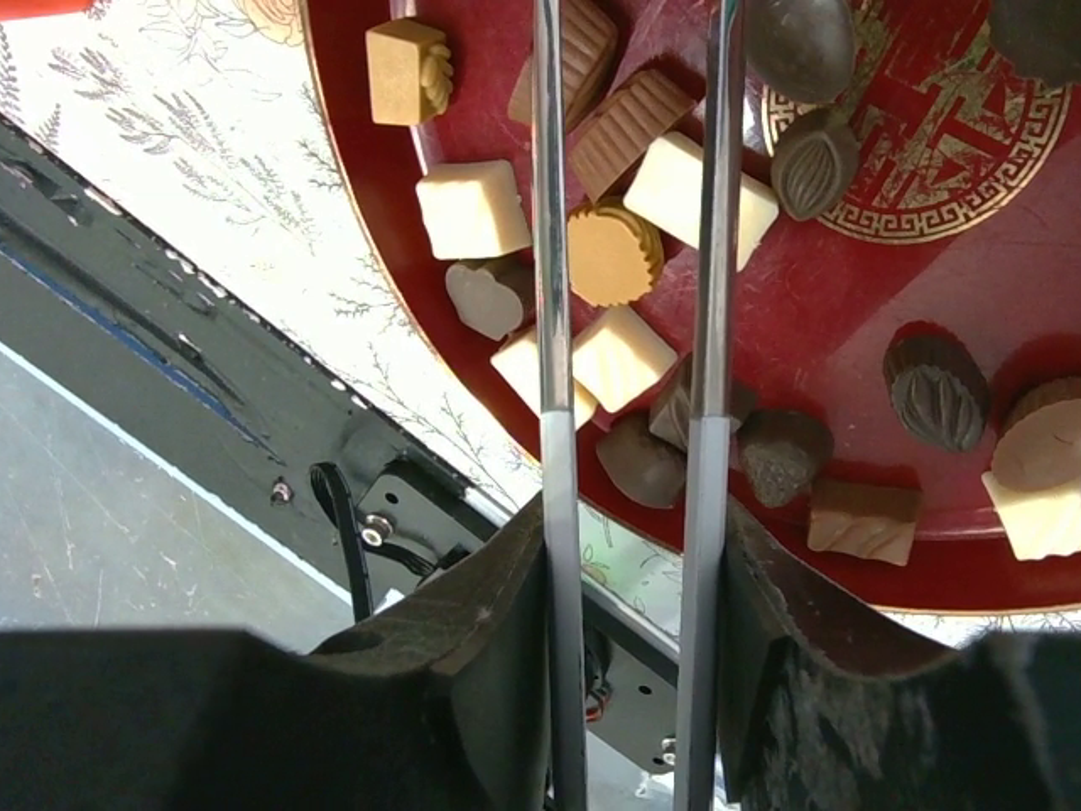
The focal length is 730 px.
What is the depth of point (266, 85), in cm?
22.6
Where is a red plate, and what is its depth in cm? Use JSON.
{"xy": [968, 240], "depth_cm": 19.0}
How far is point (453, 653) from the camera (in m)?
0.07
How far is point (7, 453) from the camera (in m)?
0.39
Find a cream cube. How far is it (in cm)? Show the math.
Location: (477, 227)
Edge pixels: (459, 164), (485, 257)
Size in pixels = √((485 − 459)² + (257 − 164)²) = 97 px
True size ≈ 2.7 cm
Depth = focal length × true size ÷ size in pixels = 730 × 2.7 ÷ 97 = 20.3 cm
